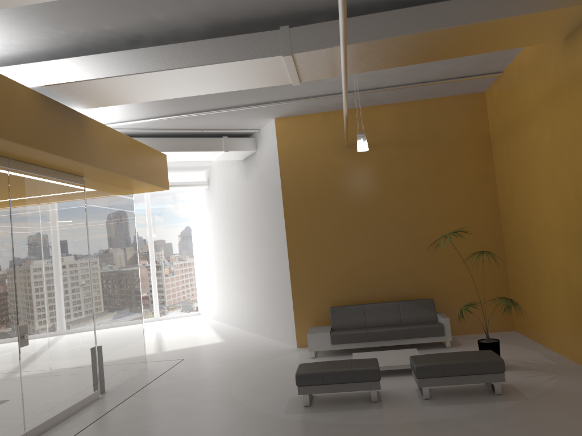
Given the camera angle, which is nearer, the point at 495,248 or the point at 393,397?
the point at 393,397

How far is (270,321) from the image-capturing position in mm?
10896

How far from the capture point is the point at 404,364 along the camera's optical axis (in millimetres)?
6976

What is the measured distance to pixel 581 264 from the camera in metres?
6.31

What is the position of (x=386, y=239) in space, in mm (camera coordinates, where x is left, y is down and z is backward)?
(-1823, 416, -9593)

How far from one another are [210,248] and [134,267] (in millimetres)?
6191

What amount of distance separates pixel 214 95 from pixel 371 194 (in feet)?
11.5

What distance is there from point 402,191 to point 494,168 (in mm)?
1745

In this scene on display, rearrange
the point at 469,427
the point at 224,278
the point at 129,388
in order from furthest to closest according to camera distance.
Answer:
1. the point at 224,278
2. the point at 129,388
3. the point at 469,427

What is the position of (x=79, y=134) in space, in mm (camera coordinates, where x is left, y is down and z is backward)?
(2788, -1096, -6636)

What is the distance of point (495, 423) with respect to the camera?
4936mm

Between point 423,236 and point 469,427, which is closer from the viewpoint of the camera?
point 469,427

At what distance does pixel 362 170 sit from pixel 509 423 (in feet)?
18.6

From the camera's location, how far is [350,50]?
562cm

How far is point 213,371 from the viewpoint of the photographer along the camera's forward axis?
27.5 feet

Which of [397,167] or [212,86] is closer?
[212,86]

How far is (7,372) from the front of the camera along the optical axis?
219 inches

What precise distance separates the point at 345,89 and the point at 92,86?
3.03 metres

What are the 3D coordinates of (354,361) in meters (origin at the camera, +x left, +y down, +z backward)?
(-0.79, 1.79, -6.30)

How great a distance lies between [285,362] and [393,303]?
7.35ft

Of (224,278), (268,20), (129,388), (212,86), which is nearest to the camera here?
(268,20)

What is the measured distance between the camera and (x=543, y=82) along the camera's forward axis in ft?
22.5

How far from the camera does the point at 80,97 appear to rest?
6.33 metres
